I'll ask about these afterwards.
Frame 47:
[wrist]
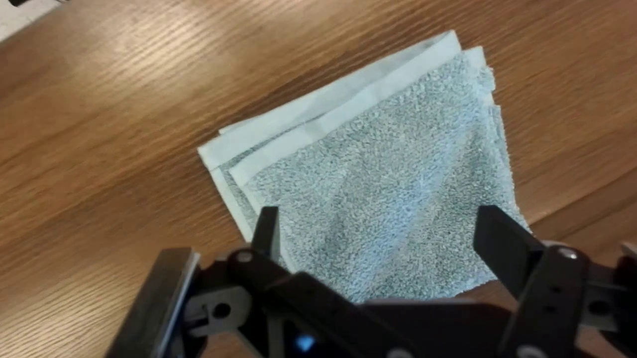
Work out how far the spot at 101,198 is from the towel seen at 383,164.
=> 0.188 metres
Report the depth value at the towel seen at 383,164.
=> 0.242 metres
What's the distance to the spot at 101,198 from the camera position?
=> 0.241 metres
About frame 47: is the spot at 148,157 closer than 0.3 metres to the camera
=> Yes
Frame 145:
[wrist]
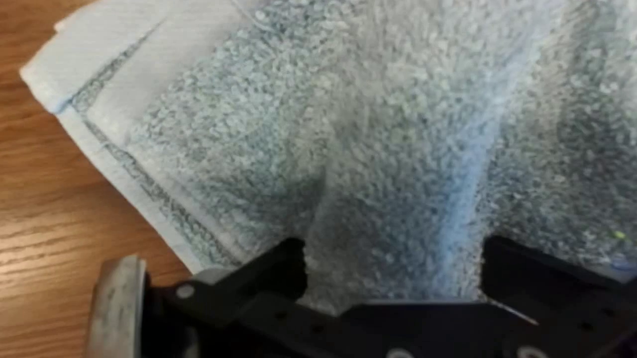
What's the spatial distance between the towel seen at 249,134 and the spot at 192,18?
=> 0.043 metres
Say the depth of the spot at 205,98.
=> 0.125 metres
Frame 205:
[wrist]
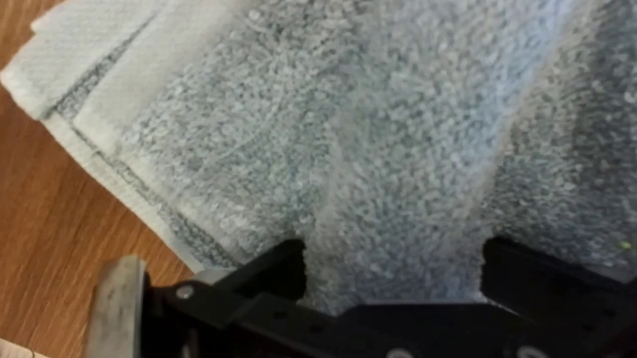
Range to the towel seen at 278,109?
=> 0.117 metres
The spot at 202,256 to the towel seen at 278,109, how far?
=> 0.060 metres
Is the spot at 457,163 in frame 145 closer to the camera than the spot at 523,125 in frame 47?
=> Yes
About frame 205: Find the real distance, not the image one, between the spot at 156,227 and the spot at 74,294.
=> 0.050 metres
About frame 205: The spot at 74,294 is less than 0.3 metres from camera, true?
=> Yes
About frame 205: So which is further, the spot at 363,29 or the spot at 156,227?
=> The spot at 156,227
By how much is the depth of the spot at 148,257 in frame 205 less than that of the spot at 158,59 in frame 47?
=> 0.087 metres
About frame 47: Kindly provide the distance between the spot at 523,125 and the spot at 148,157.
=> 0.250 metres
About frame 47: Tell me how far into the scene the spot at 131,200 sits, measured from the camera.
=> 0.243 metres
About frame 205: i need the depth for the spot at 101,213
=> 0.131 metres
